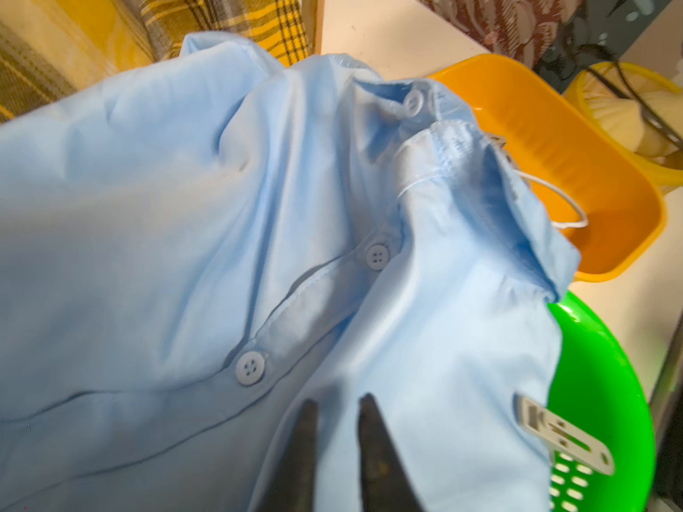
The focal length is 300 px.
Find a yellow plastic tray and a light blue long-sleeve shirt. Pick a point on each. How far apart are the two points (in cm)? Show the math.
Yellow plastic tray: at (558, 148), depth: about 34.5 cm
Light blue long-sleeve shirt: at (235, 237), depth: about 15.3 cm
Gap across the image: about 32.5 cm
Depth gap = 34.5 - 15.3 = 19.2 cm
Straight-line distance = sqrt(gap across the image^2 + depth gap^2) = sqrt(32.5^2 + 19.2^2) = 37.7 cm
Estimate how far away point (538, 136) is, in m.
0.356
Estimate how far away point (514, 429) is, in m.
0.126
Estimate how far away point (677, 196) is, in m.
0.378
